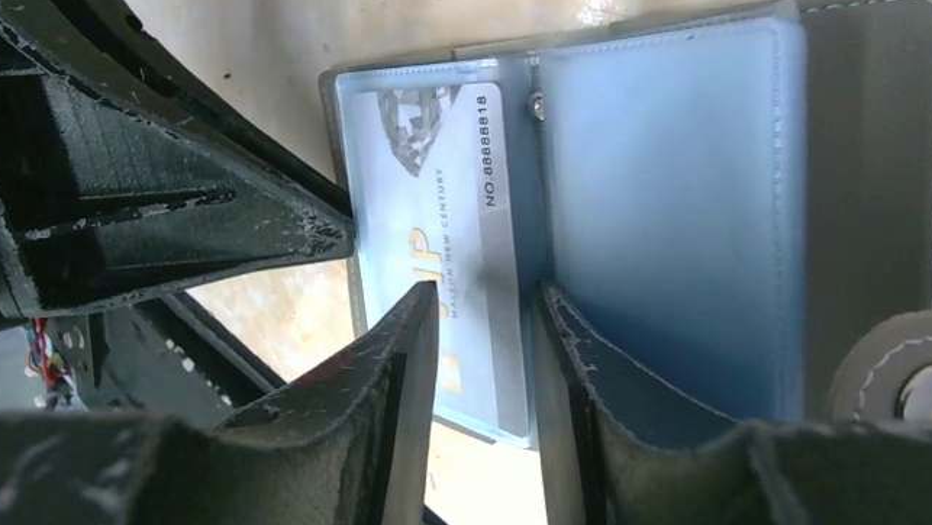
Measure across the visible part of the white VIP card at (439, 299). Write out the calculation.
Physical span ≈ 8.7 cm
Edge pixels: (421, 89), (450, 419)
Span in the image = √((450 - 421)² + (419 - 89)²) = 331 px
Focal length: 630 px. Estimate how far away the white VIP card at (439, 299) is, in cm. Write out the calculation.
Distance from the camera = focal length × physical span / span in the image = 630 × 8.7 / 331 = 16.6 cm
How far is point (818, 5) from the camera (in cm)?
10.5
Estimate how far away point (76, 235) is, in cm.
15.8
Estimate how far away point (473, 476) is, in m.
0.19
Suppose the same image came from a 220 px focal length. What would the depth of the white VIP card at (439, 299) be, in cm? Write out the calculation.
Distance from the camera = focal length × physical span / span in the image = 220 × 8.7 / 331 = 5.8 cm
